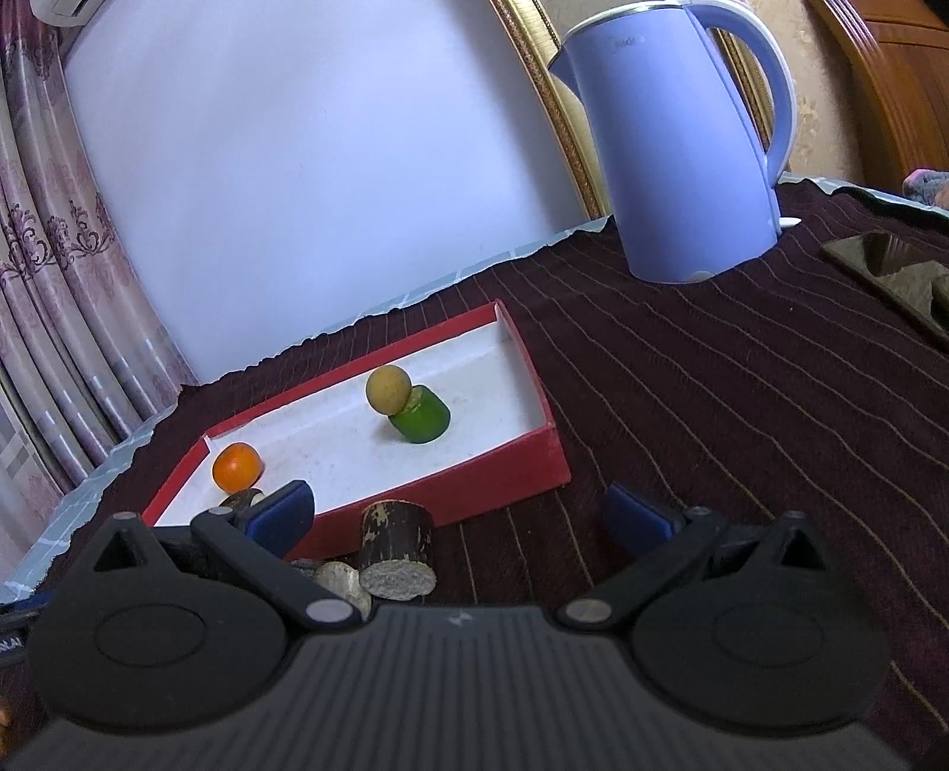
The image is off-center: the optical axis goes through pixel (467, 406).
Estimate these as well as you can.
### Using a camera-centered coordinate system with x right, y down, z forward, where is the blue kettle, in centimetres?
(17.4, -15.1, 27.7)

